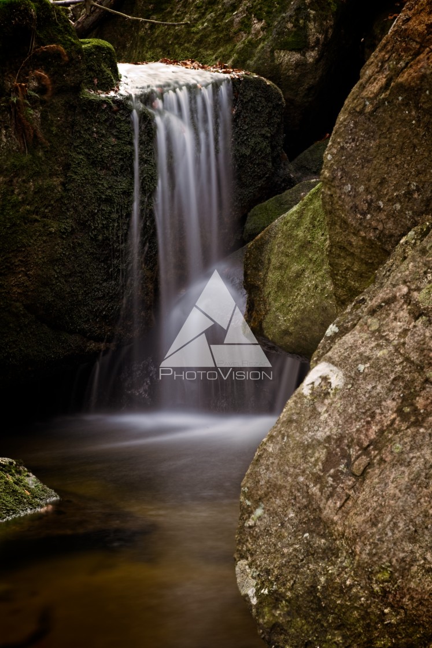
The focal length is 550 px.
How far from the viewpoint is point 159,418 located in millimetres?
7340

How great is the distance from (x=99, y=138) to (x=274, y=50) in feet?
14.6

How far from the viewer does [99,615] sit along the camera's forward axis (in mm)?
2578

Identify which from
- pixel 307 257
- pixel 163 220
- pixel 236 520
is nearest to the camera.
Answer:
pixel 236 520

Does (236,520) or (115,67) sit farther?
(115,67)

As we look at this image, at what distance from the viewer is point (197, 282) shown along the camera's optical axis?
7609 millimetres

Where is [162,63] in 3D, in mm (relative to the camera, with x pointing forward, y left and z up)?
(7828, 753, 3677)

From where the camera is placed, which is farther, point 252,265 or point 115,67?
point 115,67

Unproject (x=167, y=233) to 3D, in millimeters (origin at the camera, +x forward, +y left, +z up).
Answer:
(6895, 605, 1128)

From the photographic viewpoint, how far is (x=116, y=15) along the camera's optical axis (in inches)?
419

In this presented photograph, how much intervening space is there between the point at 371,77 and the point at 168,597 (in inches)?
106

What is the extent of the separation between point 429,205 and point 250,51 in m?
7.56

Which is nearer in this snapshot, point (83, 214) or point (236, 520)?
point (236, 520)

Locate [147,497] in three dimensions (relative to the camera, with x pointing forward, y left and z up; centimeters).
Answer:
(431, 54, -135)

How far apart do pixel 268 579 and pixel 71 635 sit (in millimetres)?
1043

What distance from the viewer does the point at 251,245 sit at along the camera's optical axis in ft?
17.3

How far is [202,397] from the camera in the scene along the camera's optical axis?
24.0 feet

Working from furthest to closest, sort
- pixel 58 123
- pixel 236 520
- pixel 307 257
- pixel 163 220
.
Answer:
pixel 163 220, pixel 58 123, pixel 307 257, pixel 236 520

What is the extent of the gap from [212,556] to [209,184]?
5310 millimetres

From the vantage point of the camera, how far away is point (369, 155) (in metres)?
2.60

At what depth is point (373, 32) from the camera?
30.9 feet

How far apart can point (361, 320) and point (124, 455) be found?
3914 millimetres

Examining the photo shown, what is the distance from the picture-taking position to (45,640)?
2.42 metres
